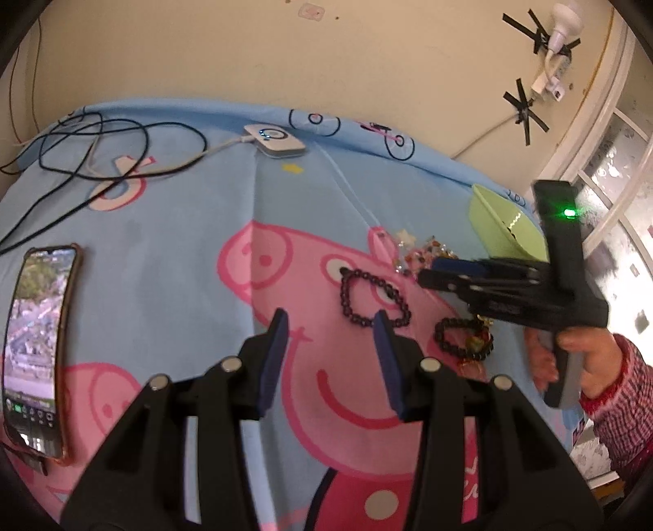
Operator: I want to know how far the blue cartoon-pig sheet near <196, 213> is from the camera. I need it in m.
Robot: 0.197
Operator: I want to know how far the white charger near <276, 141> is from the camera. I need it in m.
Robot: 0.305
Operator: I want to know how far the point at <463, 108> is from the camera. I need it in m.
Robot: 0.380
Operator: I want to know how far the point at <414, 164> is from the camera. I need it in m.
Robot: 0.420
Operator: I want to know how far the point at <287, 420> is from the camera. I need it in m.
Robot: 0.121
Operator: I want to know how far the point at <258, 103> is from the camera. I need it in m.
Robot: 0.323
